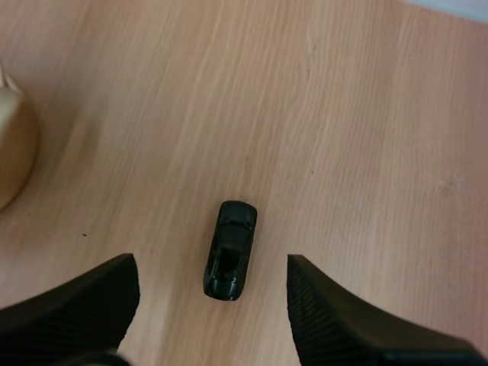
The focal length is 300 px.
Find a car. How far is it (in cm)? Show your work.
Location: (230, 250)
Edges: (219, 299), (241, 201)
Size in pixels = √((241 − 219)² + (299 − 201)²) = 100 px
Physical size ≈ 6.7 cm
Depth = focal length × physical size ÷ size in pixels = 300 × 6.7 ÷ 100 = 20.1 cm
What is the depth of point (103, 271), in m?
0.097
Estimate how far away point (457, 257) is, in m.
0.230
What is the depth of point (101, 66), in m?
0.237
